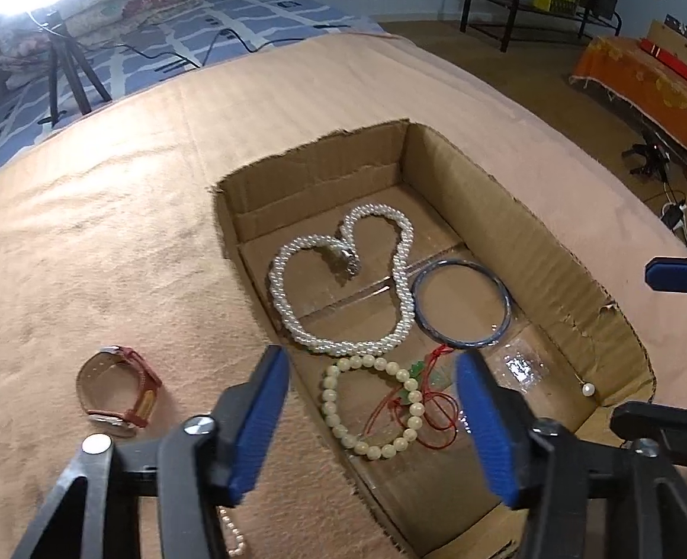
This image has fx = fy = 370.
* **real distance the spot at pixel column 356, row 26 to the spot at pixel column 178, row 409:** 75.5 cm
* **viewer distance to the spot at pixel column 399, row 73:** 46.1 cm
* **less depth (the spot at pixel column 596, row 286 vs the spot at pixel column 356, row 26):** The spot at pixel column 596, row 286
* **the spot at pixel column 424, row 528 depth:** 16.0 cm
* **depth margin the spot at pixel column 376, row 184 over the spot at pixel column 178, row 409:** 9.3 cm
